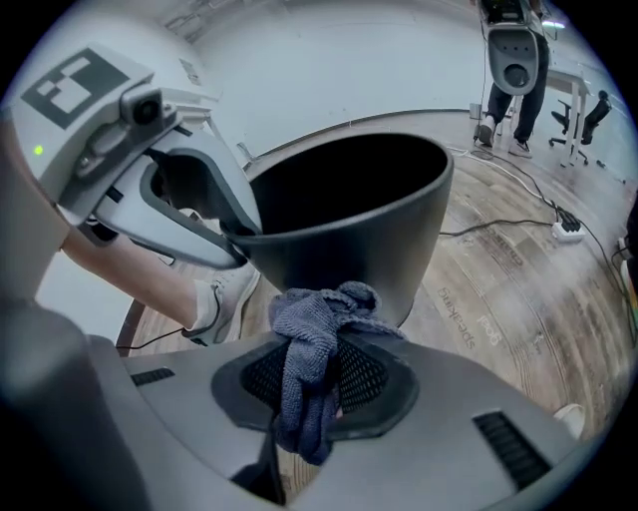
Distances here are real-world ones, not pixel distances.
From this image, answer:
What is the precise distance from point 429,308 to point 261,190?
0.335 metres

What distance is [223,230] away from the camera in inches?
3.92

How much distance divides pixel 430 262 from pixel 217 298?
45.2 centimetres

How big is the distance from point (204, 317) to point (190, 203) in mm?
240

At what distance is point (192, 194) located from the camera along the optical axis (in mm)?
103

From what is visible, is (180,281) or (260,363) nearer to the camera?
(260,363)

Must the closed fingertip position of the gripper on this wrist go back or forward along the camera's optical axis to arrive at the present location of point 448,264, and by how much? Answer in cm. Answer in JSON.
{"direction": "forward", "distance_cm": 15.3}

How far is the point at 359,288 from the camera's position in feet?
0.326

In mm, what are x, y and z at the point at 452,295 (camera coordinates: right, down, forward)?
(252, 81, 220)

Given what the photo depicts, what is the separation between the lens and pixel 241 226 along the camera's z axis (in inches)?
3.93

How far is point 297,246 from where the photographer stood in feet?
0.241

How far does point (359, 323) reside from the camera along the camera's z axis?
88mm

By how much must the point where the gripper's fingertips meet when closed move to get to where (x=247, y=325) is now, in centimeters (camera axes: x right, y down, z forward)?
(-16.2, 12.5, 21.7)

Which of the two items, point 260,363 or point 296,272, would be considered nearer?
point 260,363

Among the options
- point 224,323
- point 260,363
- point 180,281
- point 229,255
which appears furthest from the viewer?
point 224,323

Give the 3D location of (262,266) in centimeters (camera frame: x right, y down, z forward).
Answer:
(-3.7, 1.0, 9.9)

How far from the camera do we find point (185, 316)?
0.715 feet

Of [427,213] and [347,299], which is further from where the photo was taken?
[347,299]

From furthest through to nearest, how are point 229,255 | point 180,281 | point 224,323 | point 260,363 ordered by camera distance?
point 224,323
point 180,281
point 229,255
point 260,363

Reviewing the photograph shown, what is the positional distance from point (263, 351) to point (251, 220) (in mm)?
84

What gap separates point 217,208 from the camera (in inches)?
4.07

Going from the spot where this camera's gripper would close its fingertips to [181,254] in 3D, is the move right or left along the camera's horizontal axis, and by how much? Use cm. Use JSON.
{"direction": "left", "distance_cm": 7.1}

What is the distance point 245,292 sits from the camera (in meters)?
0.368

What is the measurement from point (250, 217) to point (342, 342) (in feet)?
0.341

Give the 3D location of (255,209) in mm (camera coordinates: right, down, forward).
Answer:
(-47, -33, 108)

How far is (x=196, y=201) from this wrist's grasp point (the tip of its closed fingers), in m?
0.140
